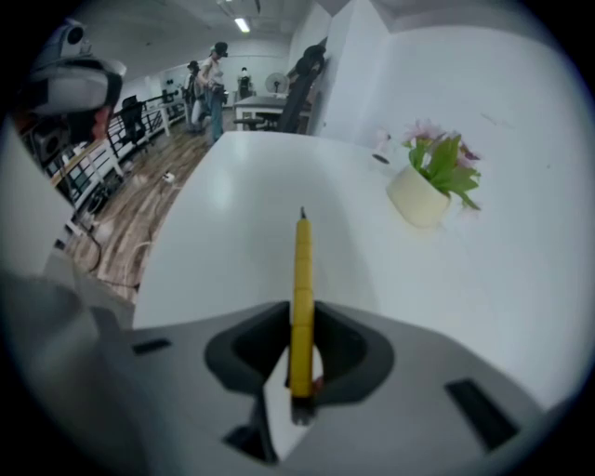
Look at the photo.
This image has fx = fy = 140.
what's the gap in depth from the knife near column 302, row 260 to the spot at column 346, row 194
Answer in a sentence.
The spot at column 346, row 194 is farther by 0.126 m.
distance the small potted plant near column 421, row 195 and the table near column 232, row 215
Tell me briefly.
Just about 0.298 m.
If I'm looking through this camera, how far away is the table near column 232, row 215? Answer in a sentence.
Its depth is about 0.166 m.
Figure out whether the spot at column 305, row 160 or the small potted plant near column 421, row 195 is nearer the camera. Tell me briefly.
The small potted plant near column 421, row 195, I think.
which one closer to camera, the spot at column 246, row 134 or the spot at column 383, row 136? Reply in plain English.
The spot at column 383, row 136, by the look of it.
